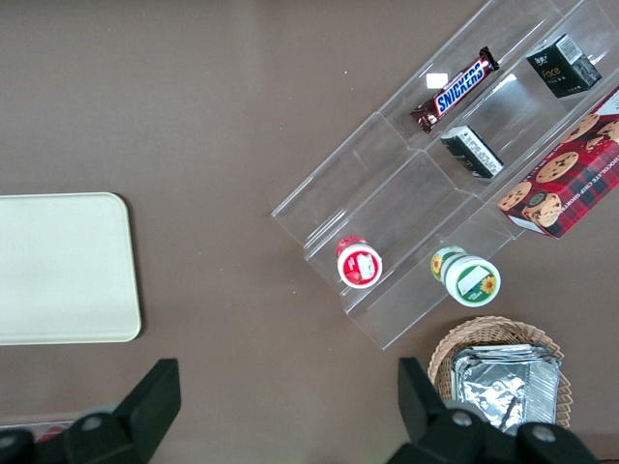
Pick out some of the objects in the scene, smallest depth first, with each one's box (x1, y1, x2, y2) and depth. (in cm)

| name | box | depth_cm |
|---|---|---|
| white cup green lid | [442, 254, 501, 307] | 37.9 |
| white cup red lid | [338, 243, 382, 289] | 42.3 |
| small black box | [440, 126, 504, 179] | 45.8 |
| chocolate bar | [410, 47, 499, 133] | 49.9 |
| clear plastic tray | [273, 0, 619, 347] | 60.3 |
| round wicker basket | [428, 316, 573, 428] | 62.9 |

